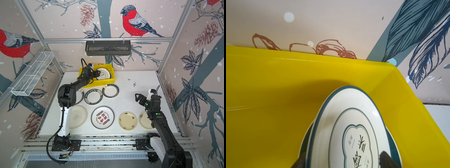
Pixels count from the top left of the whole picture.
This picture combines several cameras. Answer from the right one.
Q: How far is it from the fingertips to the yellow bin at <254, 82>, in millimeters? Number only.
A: 126
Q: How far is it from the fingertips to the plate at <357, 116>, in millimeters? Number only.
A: 58
